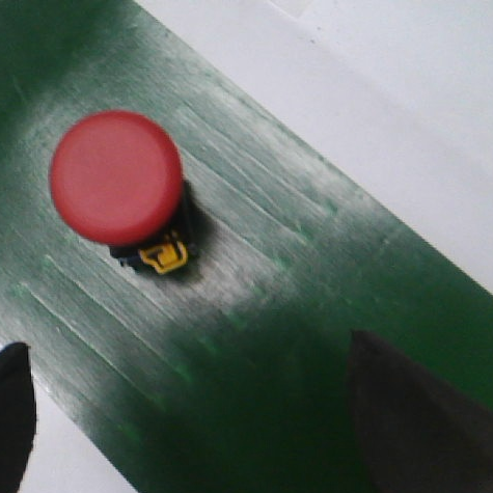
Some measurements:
I want to know how far the red button is from the camera. (Unit: centimetres) Reply in plain English.
Answer: The range from the camera to the red button is 14.1 centimeters.
What would you say the width of the red button is (centimetres)? Reply in plain English.
Answer: The red button is approximately 3.7 centimeters in width.
